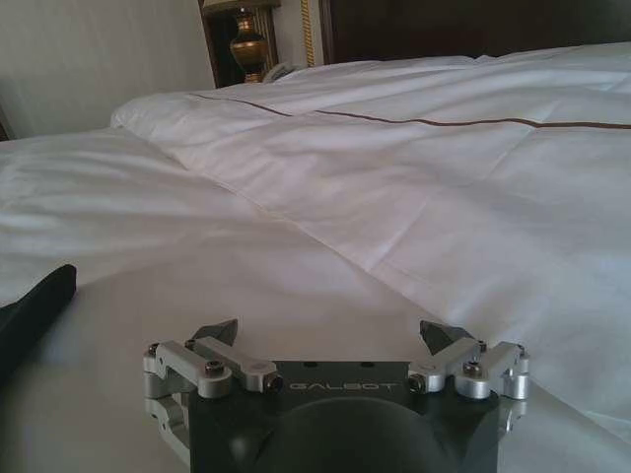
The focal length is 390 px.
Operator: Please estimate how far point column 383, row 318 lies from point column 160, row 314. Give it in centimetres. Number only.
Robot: 13.3
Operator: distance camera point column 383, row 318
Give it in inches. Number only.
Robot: 8.4
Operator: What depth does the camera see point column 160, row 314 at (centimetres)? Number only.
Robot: 23.4
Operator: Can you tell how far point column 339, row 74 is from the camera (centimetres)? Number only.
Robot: 135.1
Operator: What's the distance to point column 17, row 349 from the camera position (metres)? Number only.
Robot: 0.204
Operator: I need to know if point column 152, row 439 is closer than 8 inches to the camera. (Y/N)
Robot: Y
